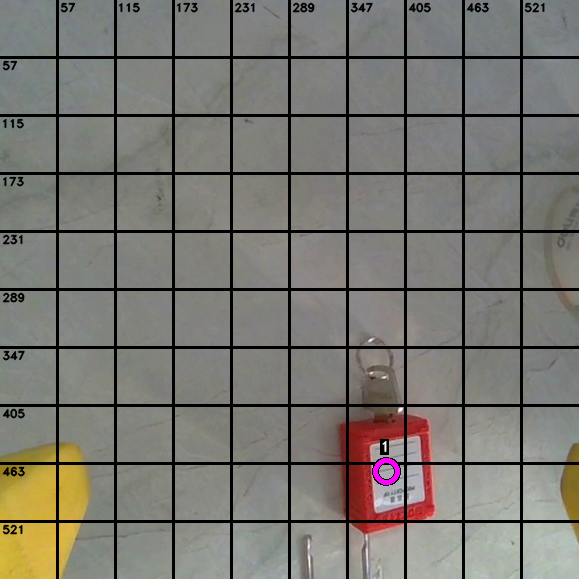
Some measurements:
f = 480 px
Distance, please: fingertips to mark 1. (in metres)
0.130 m away.
